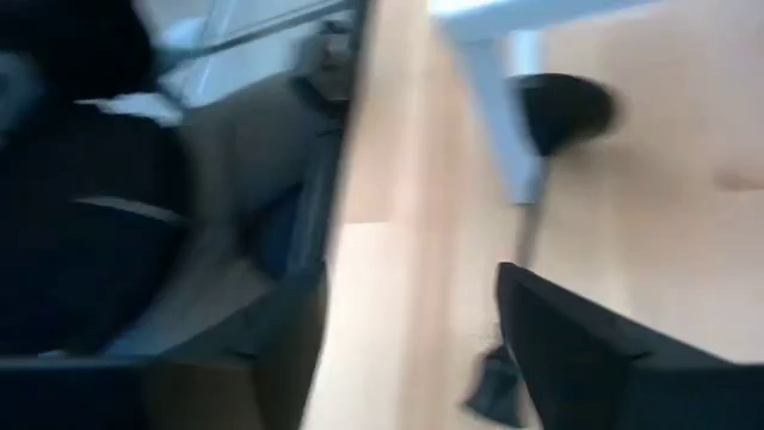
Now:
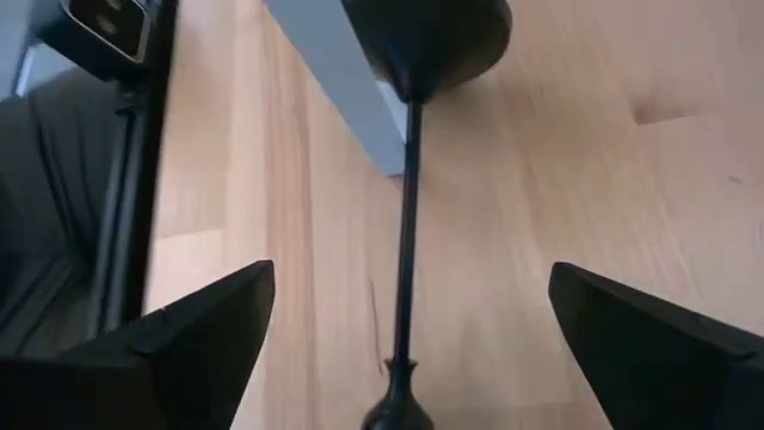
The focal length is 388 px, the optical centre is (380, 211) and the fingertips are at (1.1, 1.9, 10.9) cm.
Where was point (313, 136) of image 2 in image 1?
[463, 166]
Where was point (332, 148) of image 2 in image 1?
[477, 177]
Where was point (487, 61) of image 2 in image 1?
[598, 131]
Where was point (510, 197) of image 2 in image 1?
[604, 234]
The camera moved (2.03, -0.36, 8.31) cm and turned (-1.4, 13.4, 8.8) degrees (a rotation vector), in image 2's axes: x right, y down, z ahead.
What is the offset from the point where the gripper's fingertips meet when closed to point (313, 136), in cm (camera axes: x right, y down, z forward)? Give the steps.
Match in image 1: (463, 166)
Lens distortion: small
Without the rotation = (463, 166) rotated by (1.4, -13.4, -8.8) degrees = (363, 152)
Shift in x = 363 − 313 = 50 px
Pixels from centre = 363 − 380 = -17 px
Depth = (focal length × move right − pixels from centre × move ahead) ÷ shift = (388 × 2.03 − (-17) × 8.31) ÷ 50 = (787.64 − (-141.27)) ÷ 50 = 928.91 ÷ 50 = 18.6 cm
Right of the camera = (x − centre x) × depth ÷ focal length = (313 − 380) × 18.6 ÷ 388 = -3.2 cm
Down from the camera = (y − centre y) × depth ÷ focal length = (136 − 211) × 18.6 ÷ 388 = -3.6 cm
From the fingertips = (right, down, depth) − fingertips = (-3.2, -3.6, 18.6) − (1.1, 1.9, 10.9) = (-4.3, -5.5, 7.7) cm
Between the fingers? no
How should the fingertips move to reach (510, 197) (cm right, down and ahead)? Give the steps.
Match in image 1: (604, 234)
Lens distortion: small, but the parallax is too slight for a reliable depth
Depth ≈ 15.6 cm
Right of the camera = (x − centre x) × depth ÷ focal length = (510 − 380) × 15.6 ÷ 388 = 5.2 cm
Down from the camera = (y − centre y) × depth ÷ focal length = (197 − 211) × 15.6 ÷ 388 = -0.6 cm
From the fingertips = (right, down, depth) − fingertips = (5.2, -0.6, 15.6) − (1.1, 1.9, 10.9) = (4.1, -2.5, 4.7) cm
Between the fingers? no
